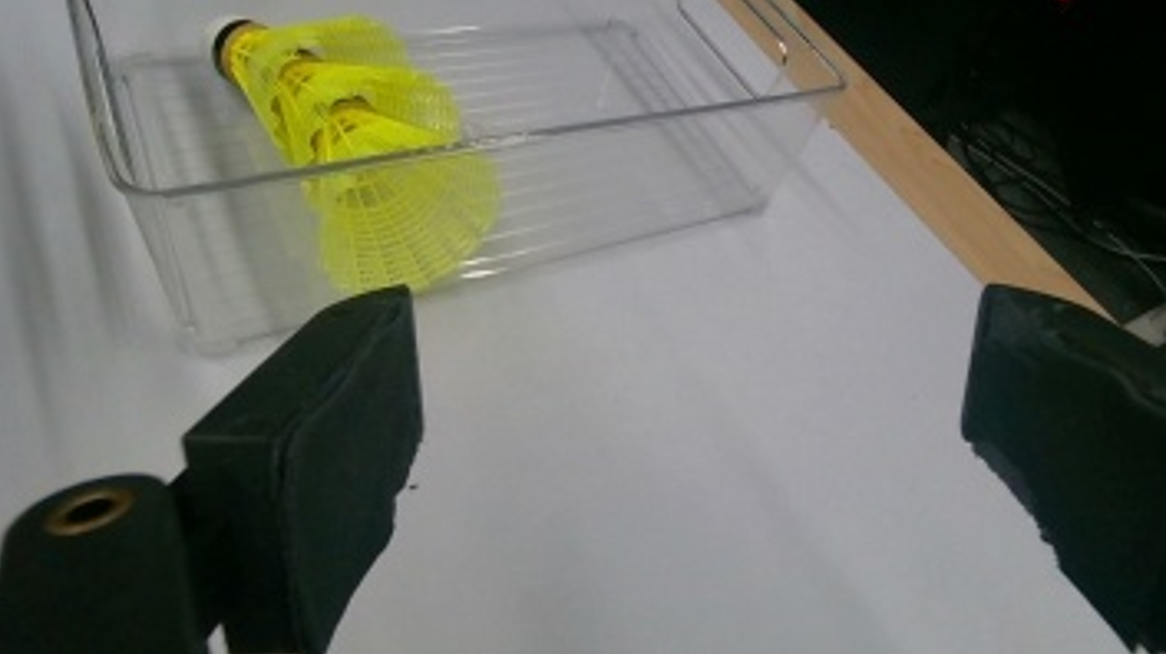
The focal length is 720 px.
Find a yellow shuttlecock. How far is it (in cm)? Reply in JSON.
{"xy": [345, 104], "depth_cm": 23.9}
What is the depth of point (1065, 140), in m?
1.653
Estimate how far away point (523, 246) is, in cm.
28.1
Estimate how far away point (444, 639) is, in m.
0.201
